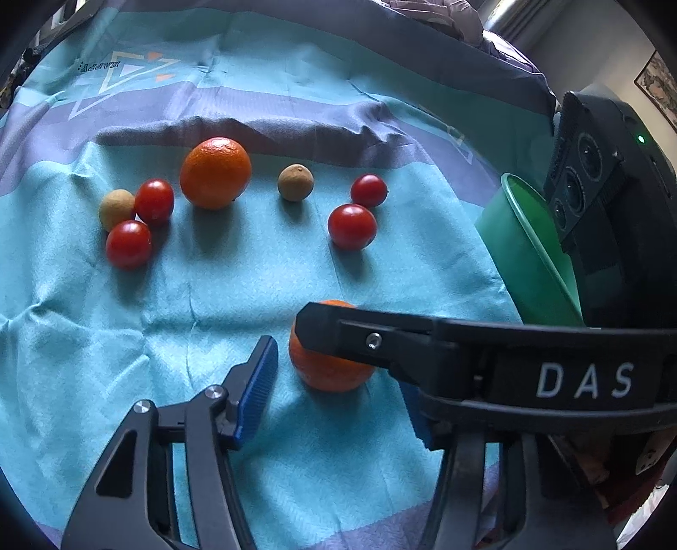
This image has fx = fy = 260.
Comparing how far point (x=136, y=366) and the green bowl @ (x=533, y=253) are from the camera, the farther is the green bowl @ (x=533, y=253).
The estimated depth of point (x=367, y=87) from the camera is 0.376 m.
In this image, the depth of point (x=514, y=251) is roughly 0.161 m.
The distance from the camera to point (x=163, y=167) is 0.136 m.
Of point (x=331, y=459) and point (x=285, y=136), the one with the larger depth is point (x=285, y=136).
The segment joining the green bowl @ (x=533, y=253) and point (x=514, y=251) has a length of 0.019 m.
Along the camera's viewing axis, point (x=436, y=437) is 0.064 m out.
